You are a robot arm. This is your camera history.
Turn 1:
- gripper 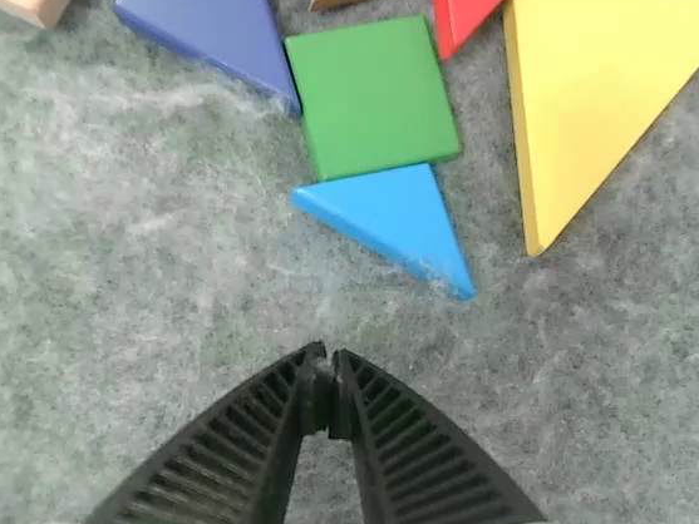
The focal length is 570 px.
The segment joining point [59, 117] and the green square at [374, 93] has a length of 71mm.
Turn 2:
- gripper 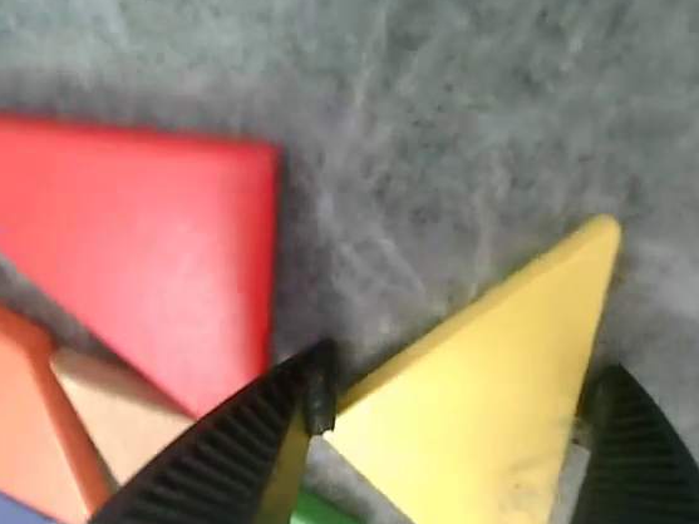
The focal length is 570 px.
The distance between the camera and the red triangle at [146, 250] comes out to 97mm.
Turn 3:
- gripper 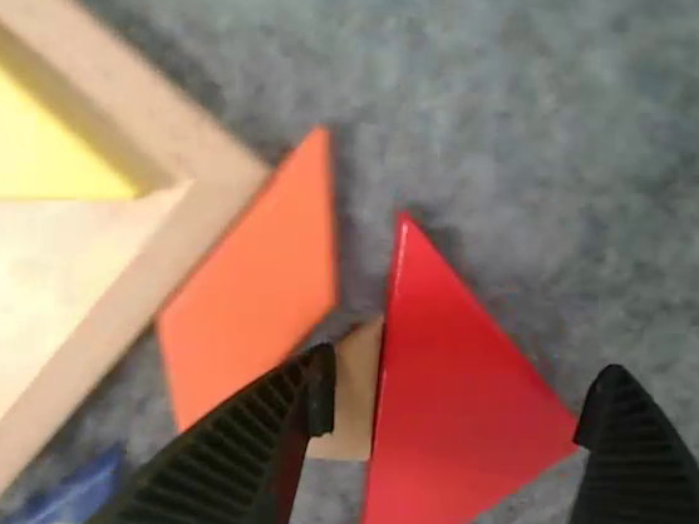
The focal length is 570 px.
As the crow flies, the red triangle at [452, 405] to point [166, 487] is 63mm.
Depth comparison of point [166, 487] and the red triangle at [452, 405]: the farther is the red triangle at [452, 405].
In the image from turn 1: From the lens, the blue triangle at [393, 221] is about 129mm away.
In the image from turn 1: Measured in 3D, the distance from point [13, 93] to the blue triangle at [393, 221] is 90mm.
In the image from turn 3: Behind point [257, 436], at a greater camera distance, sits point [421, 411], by 28mm.
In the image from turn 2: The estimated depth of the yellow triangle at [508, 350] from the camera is 104mm.
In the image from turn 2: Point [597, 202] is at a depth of 96mm.
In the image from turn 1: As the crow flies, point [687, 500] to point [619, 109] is 99mm.
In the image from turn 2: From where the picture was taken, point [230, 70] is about 92mm away.
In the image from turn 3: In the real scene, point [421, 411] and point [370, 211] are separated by 46mm, point to point.
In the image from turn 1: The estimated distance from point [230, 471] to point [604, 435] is 97mm.
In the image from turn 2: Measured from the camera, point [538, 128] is 92mm away.
